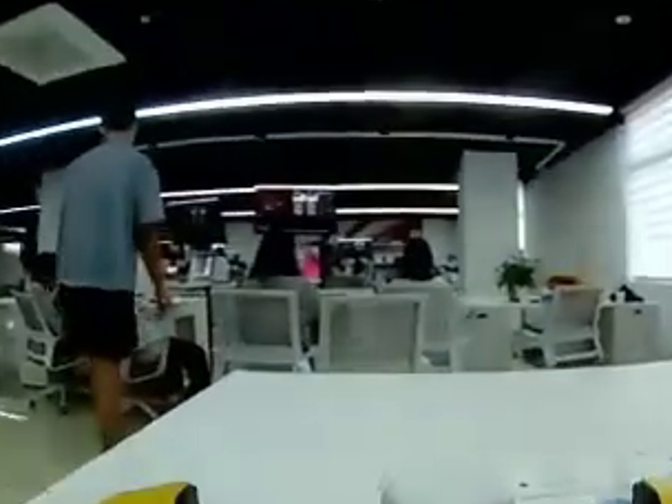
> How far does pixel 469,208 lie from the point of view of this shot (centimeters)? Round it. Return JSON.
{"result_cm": 557}
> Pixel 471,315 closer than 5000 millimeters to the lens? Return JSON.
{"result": true}
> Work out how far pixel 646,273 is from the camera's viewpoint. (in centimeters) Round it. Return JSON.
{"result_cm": 372}
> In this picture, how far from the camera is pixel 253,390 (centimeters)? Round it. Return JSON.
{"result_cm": 92}
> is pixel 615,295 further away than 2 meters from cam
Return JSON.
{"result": true}
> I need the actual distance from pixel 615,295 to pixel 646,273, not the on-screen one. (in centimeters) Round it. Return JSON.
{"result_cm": 103}
